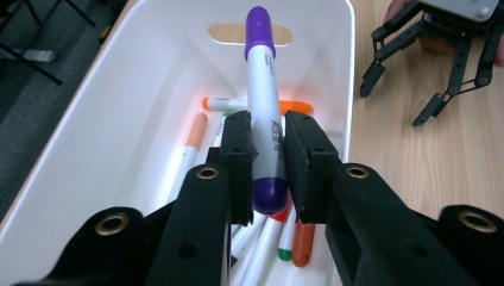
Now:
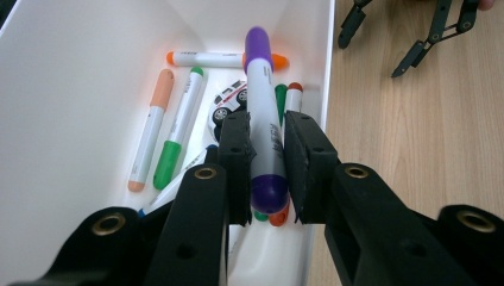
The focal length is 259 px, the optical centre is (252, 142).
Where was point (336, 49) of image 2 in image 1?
[358, 97]
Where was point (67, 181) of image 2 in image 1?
hidden
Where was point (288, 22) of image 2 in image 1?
[313, 76]
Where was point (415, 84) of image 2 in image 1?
[437, 132]
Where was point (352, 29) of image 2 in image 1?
[373, 80]
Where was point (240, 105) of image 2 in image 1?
hidden
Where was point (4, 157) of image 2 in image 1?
[68, 191]
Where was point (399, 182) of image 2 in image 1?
hidden
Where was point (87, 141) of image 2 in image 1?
[130, 177]
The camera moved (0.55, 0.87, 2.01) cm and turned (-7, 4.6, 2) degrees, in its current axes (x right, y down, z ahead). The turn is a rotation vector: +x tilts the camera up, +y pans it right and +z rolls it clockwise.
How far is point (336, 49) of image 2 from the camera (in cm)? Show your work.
Same point in image 1: (358, 97)
Lens distortion: small
With the camera's turn undone = (358, 97) rotated by (7, -4.6, -2) degrees = (335, 62)
Shift in y = 62 - 49 = 13 px
Pixels from centre = 62 - 142 = -80 px
Depth = (focal length * move down - pixels from centre * move ahead) / shift = (259 * 0.87 - (-80) * 2.01) / 13 = (225.33 - (-160.8)) / 13 = 386.13 / 13 = 29.7 cm
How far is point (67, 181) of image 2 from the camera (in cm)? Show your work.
Same point in image 1: hidden, so can't triangulate
Depth by eye ~ 19.7 cm
